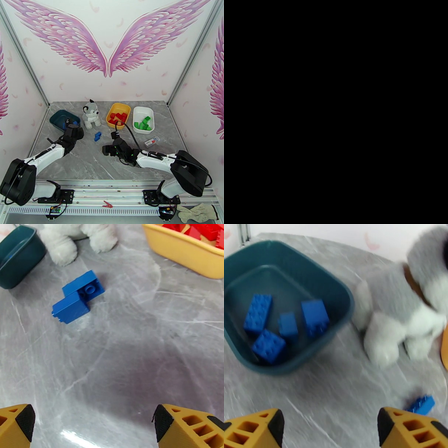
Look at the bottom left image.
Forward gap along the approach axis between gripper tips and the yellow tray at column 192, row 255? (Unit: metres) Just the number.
0.107
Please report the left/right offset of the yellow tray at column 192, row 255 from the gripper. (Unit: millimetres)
117 right
